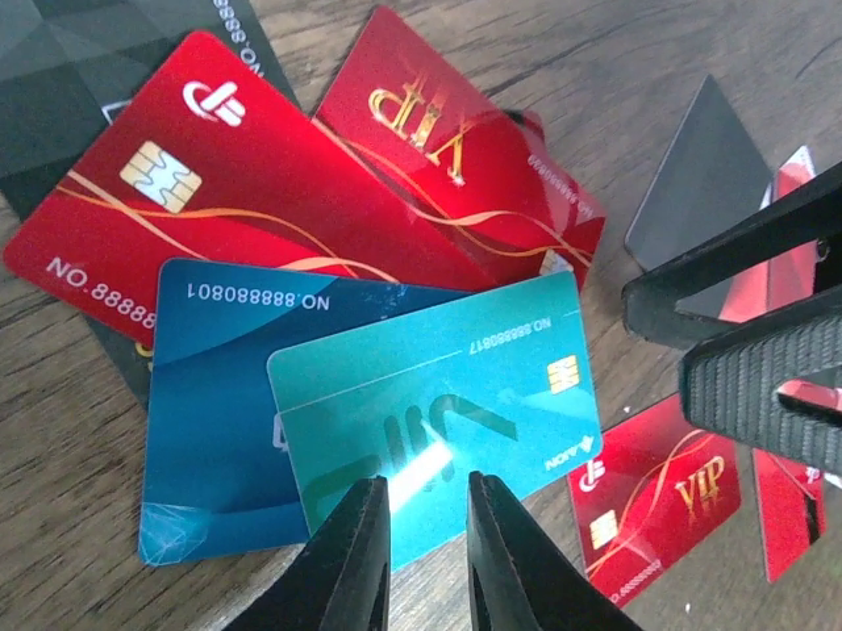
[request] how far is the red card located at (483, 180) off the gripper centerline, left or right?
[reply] 0.5 in to the right
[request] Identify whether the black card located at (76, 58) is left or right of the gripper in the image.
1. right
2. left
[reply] 2. left
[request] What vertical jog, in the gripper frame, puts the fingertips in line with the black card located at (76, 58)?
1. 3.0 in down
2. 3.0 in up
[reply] 2. 3.0 in up
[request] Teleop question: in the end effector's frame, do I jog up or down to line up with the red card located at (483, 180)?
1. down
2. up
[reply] 2. up
